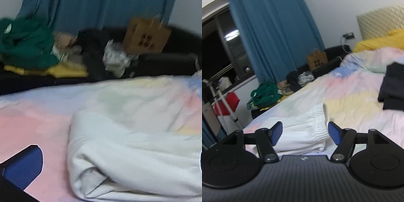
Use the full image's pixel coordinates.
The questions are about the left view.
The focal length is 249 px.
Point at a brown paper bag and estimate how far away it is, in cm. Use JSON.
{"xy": [146, 37], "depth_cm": 198.8}
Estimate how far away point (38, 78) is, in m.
1.32
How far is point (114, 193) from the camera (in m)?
0.46
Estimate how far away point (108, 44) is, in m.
1.86
